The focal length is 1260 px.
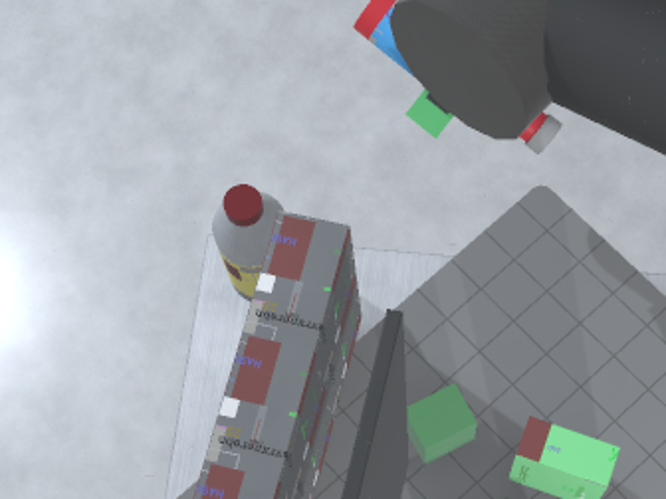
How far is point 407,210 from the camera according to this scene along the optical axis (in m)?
1.850

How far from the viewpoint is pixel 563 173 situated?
1.857 meters

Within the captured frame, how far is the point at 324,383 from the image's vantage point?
942mm

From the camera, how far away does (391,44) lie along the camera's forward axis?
96.2cm

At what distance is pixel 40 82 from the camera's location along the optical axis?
197.3 cm

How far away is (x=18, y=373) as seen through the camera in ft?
5.882

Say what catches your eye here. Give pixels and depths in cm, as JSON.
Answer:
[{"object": "block", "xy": [441, 424], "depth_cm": 98.6}, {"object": "box", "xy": [272, 426], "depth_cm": 84.9}]

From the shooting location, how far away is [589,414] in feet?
3.401
